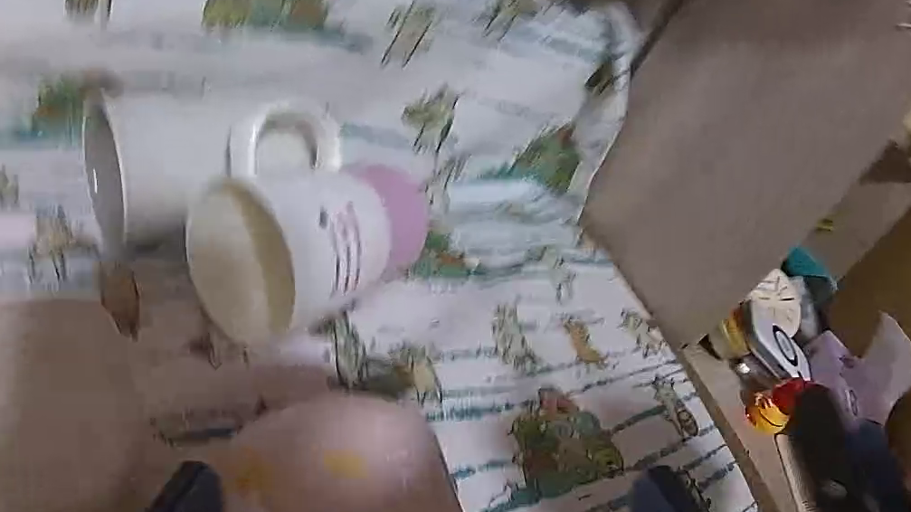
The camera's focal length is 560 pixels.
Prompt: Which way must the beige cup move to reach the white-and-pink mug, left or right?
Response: Right

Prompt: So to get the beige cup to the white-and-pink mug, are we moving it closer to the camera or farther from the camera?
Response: Farther

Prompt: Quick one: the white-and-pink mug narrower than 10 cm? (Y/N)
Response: Y

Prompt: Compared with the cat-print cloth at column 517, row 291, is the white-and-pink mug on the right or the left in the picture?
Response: Left

